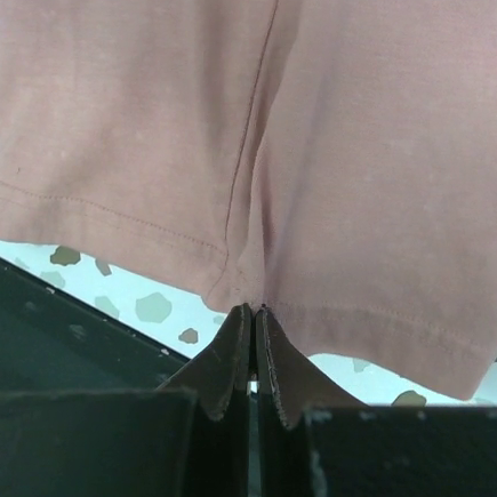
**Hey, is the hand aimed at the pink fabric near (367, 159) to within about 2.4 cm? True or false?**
false

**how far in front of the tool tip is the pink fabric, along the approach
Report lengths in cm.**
5.0 cm from the fingertips.

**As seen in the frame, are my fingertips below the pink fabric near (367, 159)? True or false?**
True.

